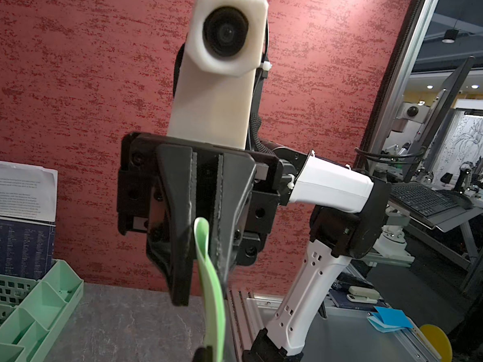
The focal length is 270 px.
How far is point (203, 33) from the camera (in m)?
0.12
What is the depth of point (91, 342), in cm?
60.6
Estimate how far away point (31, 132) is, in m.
0.65
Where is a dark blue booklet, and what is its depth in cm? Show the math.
Location: (22, 239)
Opposite edges: (18, 276), (25, 218)
Size in pixels = sqrt((25 - 18)^2 + (276 - 218)^2) = 58 px
Actual size ≈ 12.9 cm
Distance = focal length * actual size / size in pixels = 270 * 12.9 / 58 = 60.1 cm
